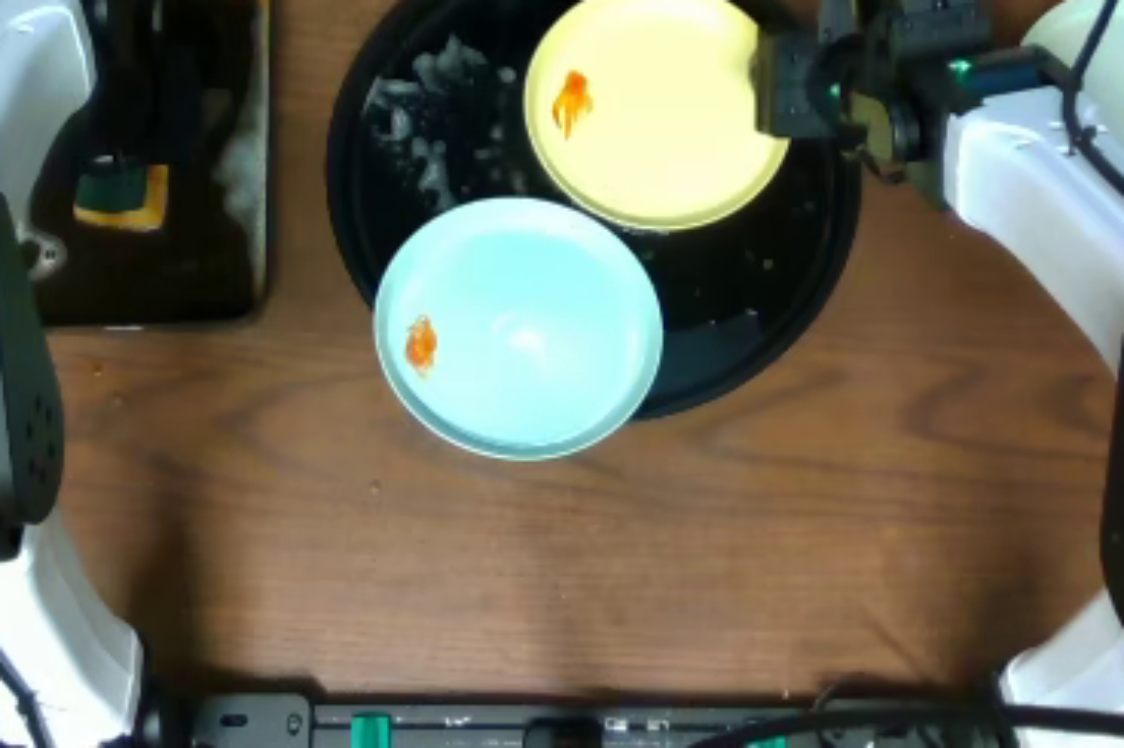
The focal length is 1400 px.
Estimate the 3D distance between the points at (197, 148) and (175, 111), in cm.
2.7
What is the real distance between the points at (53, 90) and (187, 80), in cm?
22.4
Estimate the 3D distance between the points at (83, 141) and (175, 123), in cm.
5.6
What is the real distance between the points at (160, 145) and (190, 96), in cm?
3.5
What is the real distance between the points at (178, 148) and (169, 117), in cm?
2.0
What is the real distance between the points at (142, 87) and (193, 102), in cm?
5.4
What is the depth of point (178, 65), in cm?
85.0
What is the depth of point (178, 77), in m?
0.848
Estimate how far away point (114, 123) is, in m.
0.792
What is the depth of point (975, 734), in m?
0.700
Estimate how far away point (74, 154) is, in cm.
83.8
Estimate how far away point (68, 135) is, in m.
0.840
